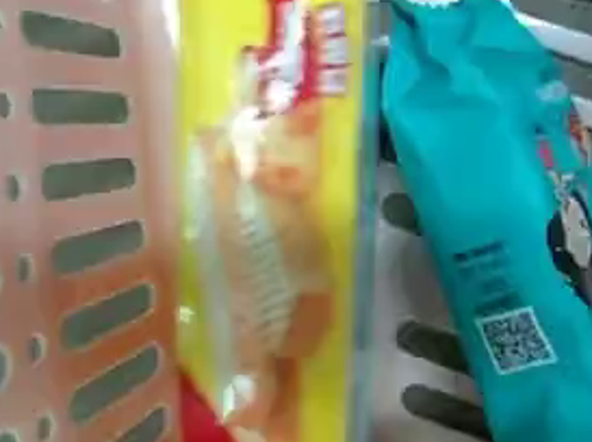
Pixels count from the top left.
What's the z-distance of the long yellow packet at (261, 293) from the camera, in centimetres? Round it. 14 centimetres
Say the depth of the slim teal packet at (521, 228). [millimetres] 180 millimetres
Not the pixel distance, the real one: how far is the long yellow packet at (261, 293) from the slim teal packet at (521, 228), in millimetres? 67 millimetres
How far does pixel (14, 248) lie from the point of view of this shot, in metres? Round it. 0.17 metres
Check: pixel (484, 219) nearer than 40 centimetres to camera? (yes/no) Yes
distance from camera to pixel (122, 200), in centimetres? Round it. 22 centimetres
